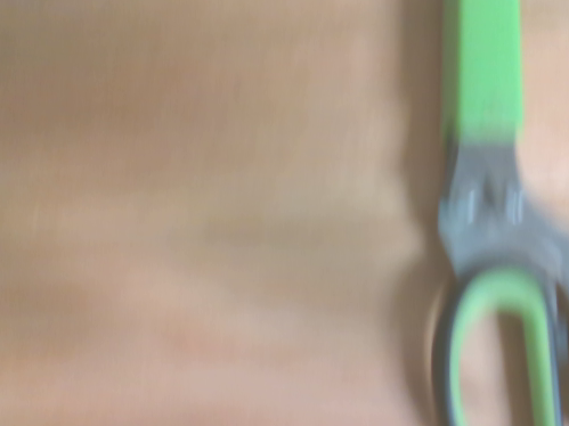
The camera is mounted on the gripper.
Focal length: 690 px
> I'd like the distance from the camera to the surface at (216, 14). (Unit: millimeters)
222
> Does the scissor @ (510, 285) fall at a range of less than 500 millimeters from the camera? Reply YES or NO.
YES
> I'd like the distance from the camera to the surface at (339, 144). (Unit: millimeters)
218
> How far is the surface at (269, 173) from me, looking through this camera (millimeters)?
217
